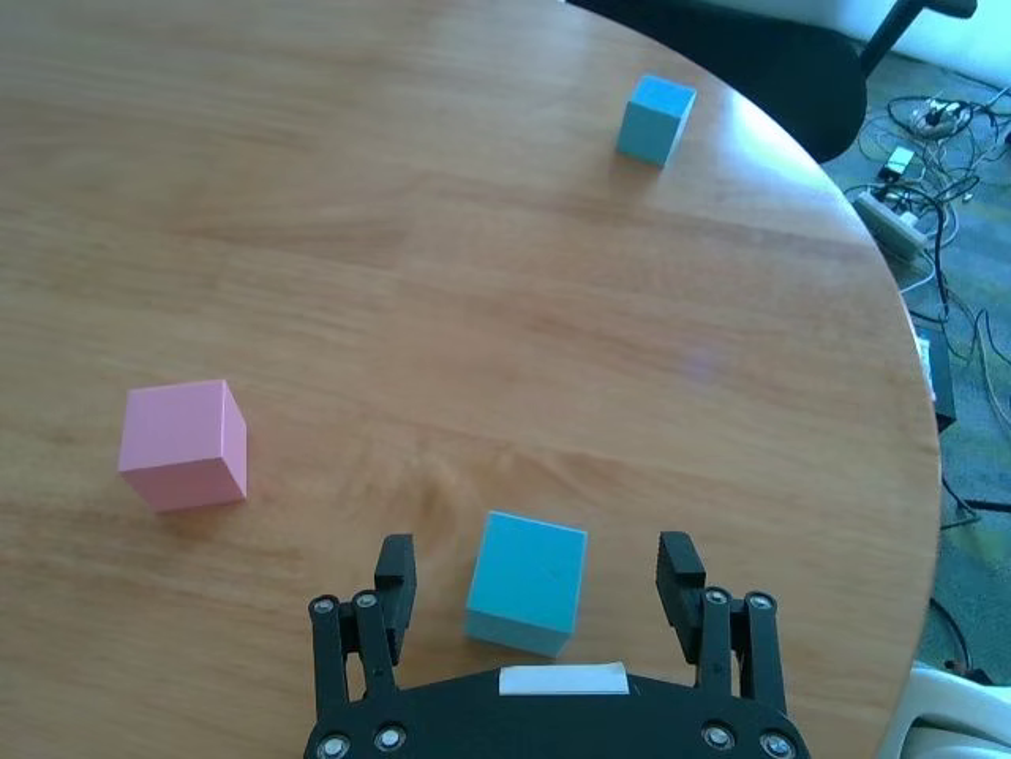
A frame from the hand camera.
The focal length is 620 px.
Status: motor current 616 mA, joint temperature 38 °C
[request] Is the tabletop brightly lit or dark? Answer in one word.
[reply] Bright
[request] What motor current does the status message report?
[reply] 616 mA
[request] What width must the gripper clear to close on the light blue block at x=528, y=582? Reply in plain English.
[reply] For the light blue block at x=528, y=582, the width is 3.0cm.
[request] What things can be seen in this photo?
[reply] A wooden table with one pink and two blue blocks, a black gripper, a dark chair, and cables on the floor.
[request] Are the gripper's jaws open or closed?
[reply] Open
